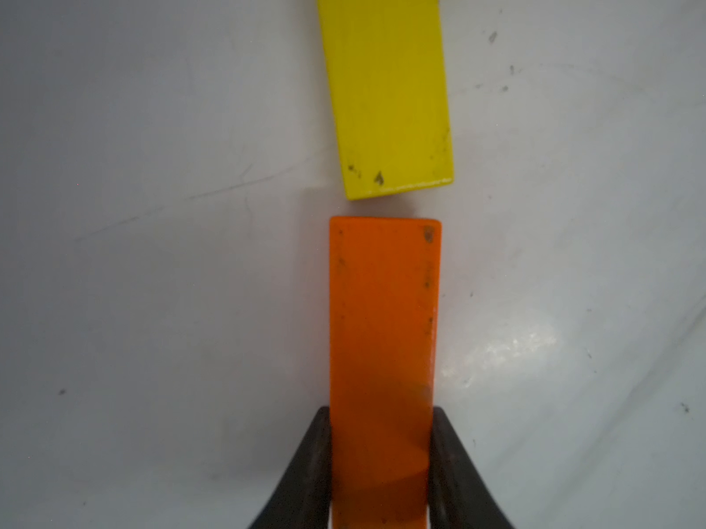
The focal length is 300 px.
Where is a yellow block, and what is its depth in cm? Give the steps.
Location: (382, 41)
Endpoints: (332, 100), (445, 87)
Size in the image = √((445 − 332)² + (100 − 87)²) = 114 px
Physical size ≈ 2.8 cm
Depth = focal length × physical size ÷ size in the image = 300 × 2.8 ÷ 114 = 7.4 cm
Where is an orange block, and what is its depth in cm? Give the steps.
Location: (382, 252)
Endpoints: (330, 372), (433, 374)
Size in the image = √((433 − 330)² + (374 − 372)²) = 103 px
Physical size ≈ 2.7 cm
Depth = focal length × physical size ÷ size in the image = 300 × 2.7 ÷ 103 = 7.9 cm
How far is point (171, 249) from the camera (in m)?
0.085
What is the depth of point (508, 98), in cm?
8.8
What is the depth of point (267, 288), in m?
0.089
